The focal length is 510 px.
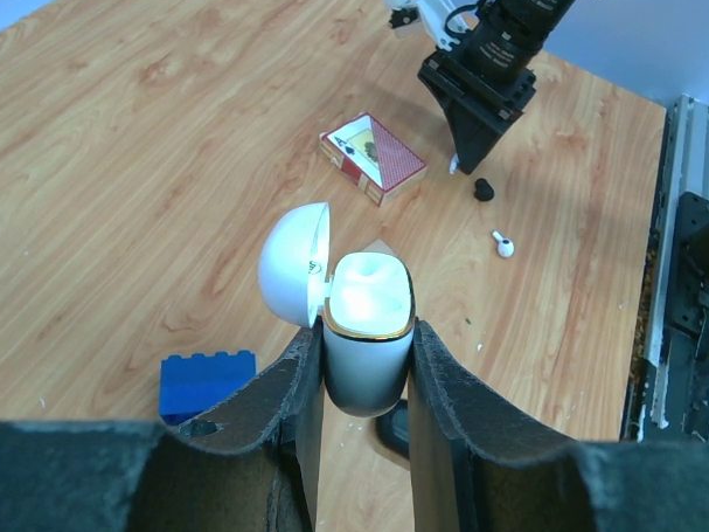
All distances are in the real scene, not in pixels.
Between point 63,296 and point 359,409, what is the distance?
1.163 feet

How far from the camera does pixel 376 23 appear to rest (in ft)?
2.154

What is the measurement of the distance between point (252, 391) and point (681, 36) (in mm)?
798

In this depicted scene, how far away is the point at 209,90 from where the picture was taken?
1.766 ft

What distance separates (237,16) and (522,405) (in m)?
0.538

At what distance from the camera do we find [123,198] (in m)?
0.451

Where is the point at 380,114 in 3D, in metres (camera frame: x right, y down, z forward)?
(0.029, -0.171, 0.568)

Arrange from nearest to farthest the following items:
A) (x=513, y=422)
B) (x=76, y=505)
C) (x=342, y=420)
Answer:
(x=76, y=505)
(x=513, y=422)
(x=342, y=420)

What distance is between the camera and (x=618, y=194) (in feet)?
1.880

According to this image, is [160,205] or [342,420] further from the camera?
[160,205]

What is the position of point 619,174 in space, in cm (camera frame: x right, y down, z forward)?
(31.8, -10.9, 59.1)

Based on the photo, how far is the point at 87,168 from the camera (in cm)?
46.0

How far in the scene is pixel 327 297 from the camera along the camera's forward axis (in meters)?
0.122

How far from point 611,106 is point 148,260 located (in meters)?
0.601

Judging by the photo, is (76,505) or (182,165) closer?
(76,505)

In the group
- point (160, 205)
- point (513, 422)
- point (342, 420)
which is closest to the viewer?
point (513, 422)

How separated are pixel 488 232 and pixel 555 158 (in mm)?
157

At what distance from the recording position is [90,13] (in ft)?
1.860

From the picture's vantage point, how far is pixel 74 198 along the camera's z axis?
1.451 feet

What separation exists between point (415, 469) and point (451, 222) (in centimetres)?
40.9

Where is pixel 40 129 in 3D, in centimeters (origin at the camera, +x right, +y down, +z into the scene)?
(-28.9, -12.6, 47.3)

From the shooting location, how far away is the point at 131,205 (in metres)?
0.449

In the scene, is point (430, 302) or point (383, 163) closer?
point (430, 302)
